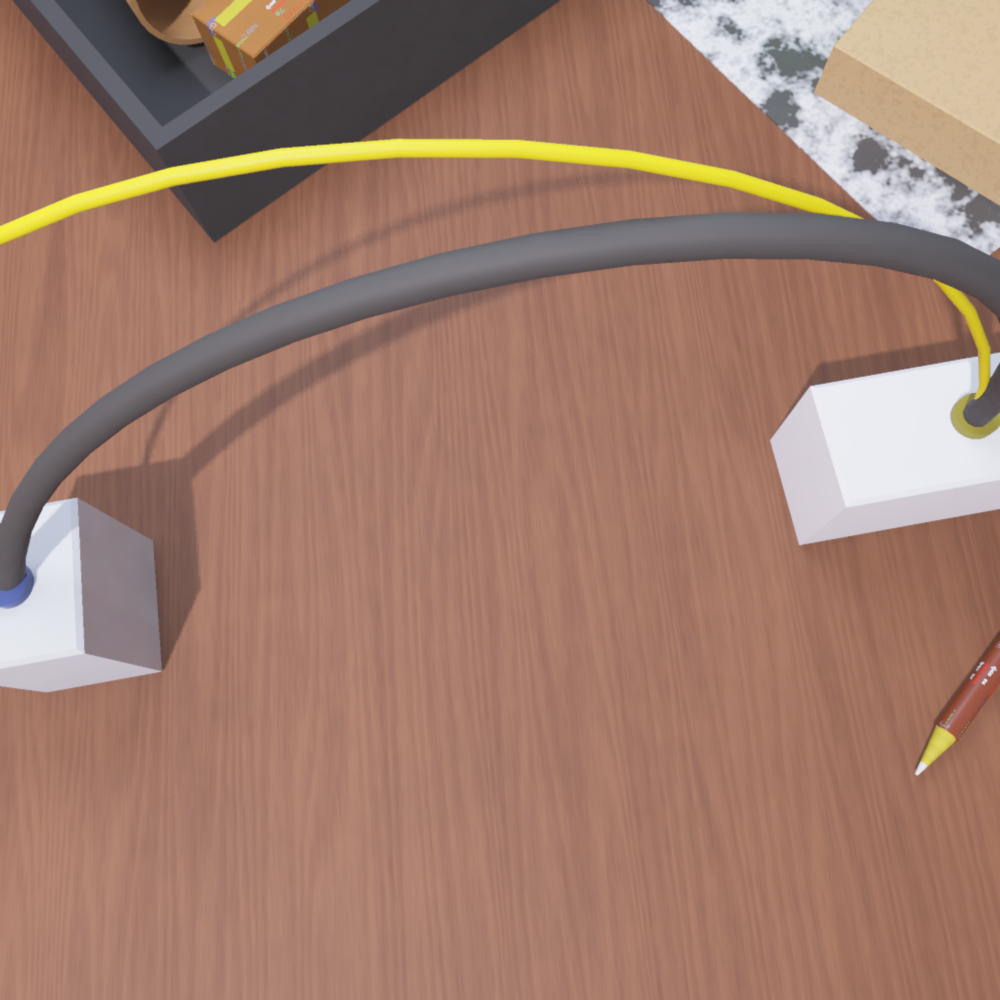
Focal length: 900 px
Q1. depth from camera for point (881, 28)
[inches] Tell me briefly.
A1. About 17.9 in.

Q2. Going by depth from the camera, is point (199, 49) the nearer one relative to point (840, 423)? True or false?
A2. False

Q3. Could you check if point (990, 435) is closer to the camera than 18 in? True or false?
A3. True

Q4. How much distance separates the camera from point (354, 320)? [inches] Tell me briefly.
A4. It's about 8.8 in away.

